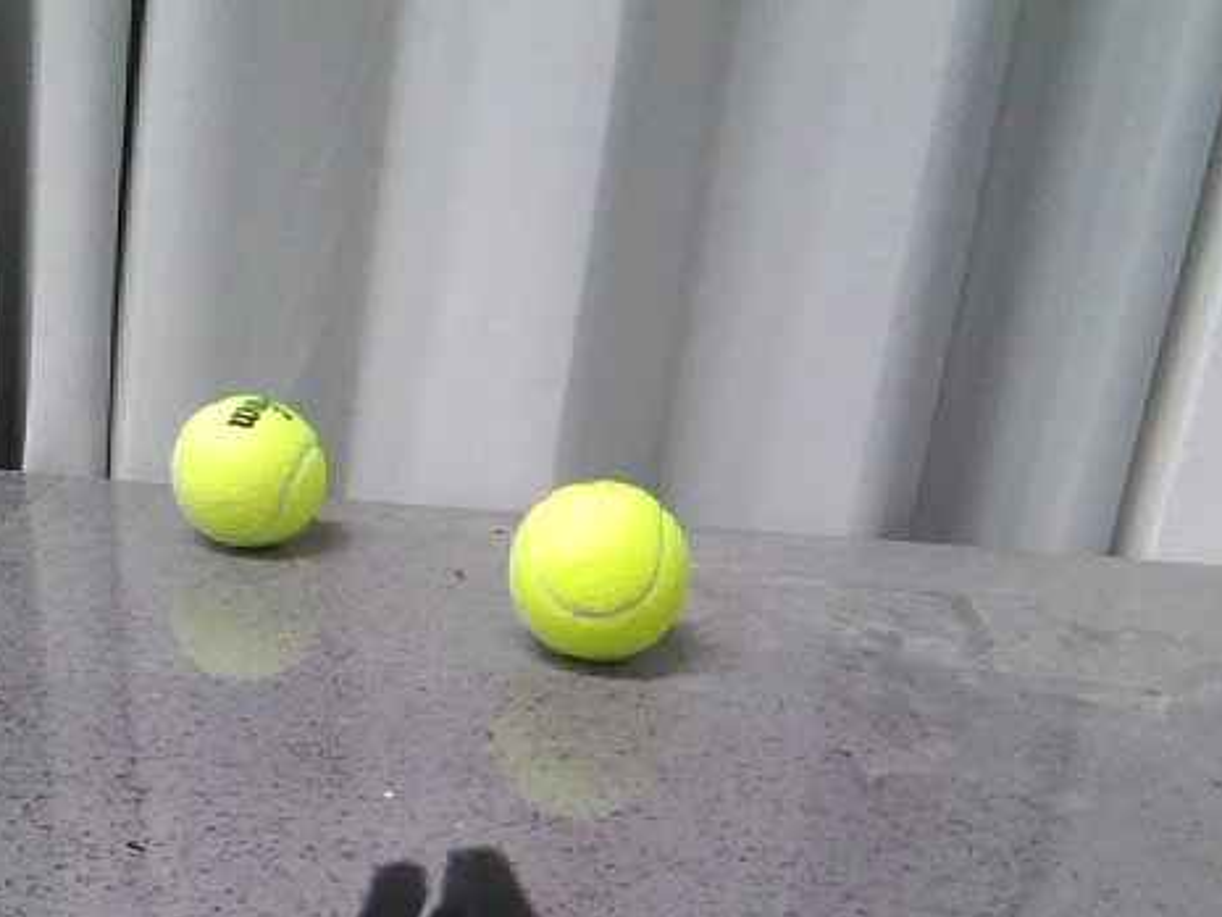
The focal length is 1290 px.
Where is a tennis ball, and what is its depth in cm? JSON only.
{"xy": [250, 471], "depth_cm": 54.5}
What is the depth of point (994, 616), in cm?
57.8
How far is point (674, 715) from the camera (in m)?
0.442
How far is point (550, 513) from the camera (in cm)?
46.8
